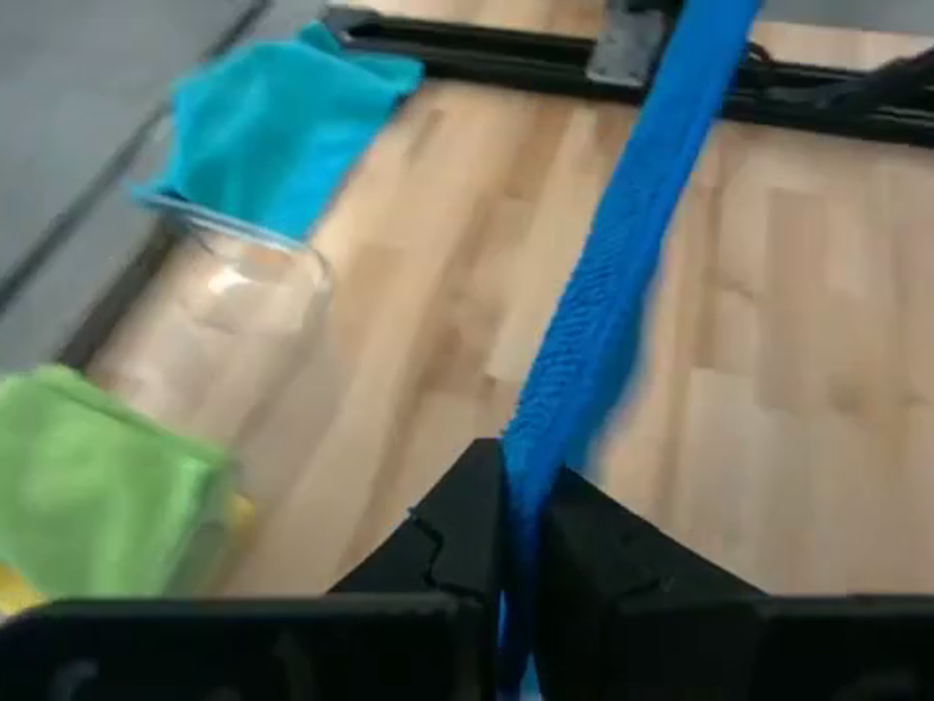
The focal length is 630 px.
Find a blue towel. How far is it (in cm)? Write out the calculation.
Pixel: (283, 108)
Endpoints: (178, 90), (364, 149)
Apparent size = sqrt((364 - 178)**2 + (149 - 90)**2) = 195 px
True size ~ 16.3 cm
Depth = focal length * true size / apparent size = 630 * 16.3 / 195 = 52.7 cm
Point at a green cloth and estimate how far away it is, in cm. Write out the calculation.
Pixel: (55, 487)
Endpoints: (14, 567), (107, 396)
Apparent size = sqrt((107 - 14)**2 + (567 - 396)**2) = 195 px
True size ~ 9.2 cm
Depth = focal length * true size / apparent size = 630 * 9.2 / 195 = 29.7 cm
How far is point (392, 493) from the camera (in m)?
0.382
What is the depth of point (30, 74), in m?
2.290
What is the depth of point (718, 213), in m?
0.502
